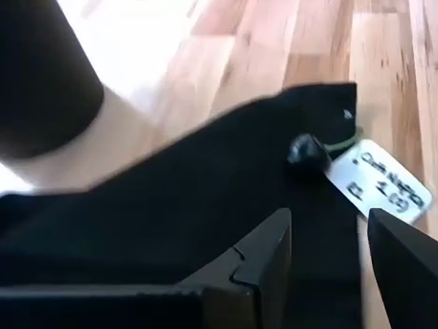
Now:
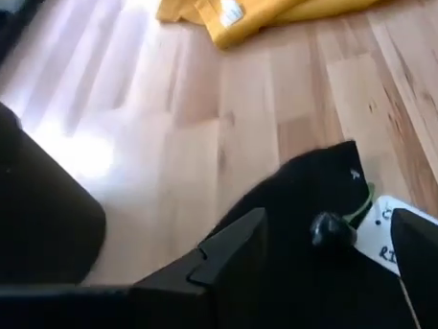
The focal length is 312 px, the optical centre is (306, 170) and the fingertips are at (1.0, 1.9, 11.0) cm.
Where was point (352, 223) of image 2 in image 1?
[331, 154]
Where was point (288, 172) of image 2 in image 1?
[285, 96]
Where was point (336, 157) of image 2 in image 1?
[335, 95]
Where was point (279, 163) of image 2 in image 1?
[281, 88]
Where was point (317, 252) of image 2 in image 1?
[291, 170]
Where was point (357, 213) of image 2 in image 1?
[339, 147]
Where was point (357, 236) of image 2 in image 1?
[331, 166]
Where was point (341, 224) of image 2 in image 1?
[321, 151]
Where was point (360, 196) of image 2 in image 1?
[346, 133]
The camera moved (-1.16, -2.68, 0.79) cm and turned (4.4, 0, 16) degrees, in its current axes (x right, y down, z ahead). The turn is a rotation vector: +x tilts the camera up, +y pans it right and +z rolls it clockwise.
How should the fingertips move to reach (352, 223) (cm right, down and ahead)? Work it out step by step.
Match in image 1: (331, 154)
Lens distortion: small
With the camera's turn undone = (331, 154) rotated by (-4.4, 0, -16) degrees = (329, 171)
Disparity in y = 171 - 223 = -52 px
Pixels from centre = 171 - 170 = 1 px
Depth = (focal length * move down - pixels from centre * move ahead) / disparity = (312 * (-2.68) - 1 * 0.79) / (-52) = (-836.16 - 0.79) / (-52) = -836.95 / (-52) = 16.1 cm
Right of the camera = (x - centre x) * depth / focal length = (352 - 306) * 16.1 / 312 = 2.4 cm
Down from the camera = (y - centre y) * depth / focal length = (223 - 170) * 16.1 / 312 = 2.7 cm
From the fingertips = (right, down, depth) - fingertips = (2.4, 2.7, 16.1) - (1.0, 1.9, 11.0) = (1.4, 0.8, 5.1) cm
Is that point where the fingertips would close? no
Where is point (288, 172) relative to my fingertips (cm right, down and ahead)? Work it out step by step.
Match in image 1: (285, 96)
Lens distortion: small
With the camera's turn undone = (285, 96) rotated by (-4.4, 0, -16) degrees = (269, 129)
Disparity in y = 129 - 172 = -43 px
Pixels from centre = 129 - 170 = -41 px
Depth = (focal length * move down - pixels from centre * move ahead) / disparity = (312 * (-2.68) - (-41) * 0.79) / (-43) = (-836.16 - (-32.39)) / (-43) = -803.77 / (-43) = 18.7 cm
Right of the camera = (x - centre x) * depth / focal length = (288 - 306) * 18.7 / 312 = -1.1 cm
Down from the camera = (y - centre y) * depth / focal length = (172 - 170) * 18.7 / 312 = 0.1 cm
From the fingertips = (right, down, depth) - fingertips = (-1.1, 0.1, 18.7) - (1.0, 1.9, 11.0) = (-2.1, -1.8, 7.7) cm
Is that point where the fingertips would close? no
